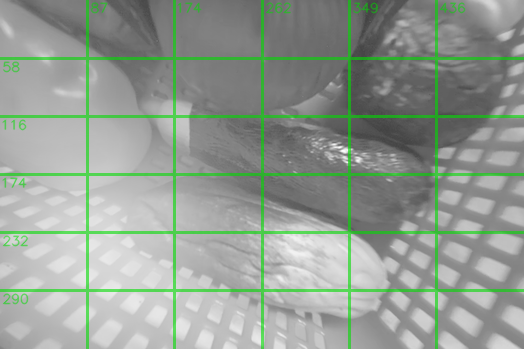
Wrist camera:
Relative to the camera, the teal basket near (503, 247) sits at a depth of 90 mm.
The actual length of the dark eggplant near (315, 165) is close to 134 mm.
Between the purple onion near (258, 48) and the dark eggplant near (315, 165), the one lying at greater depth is the dark eggplant.
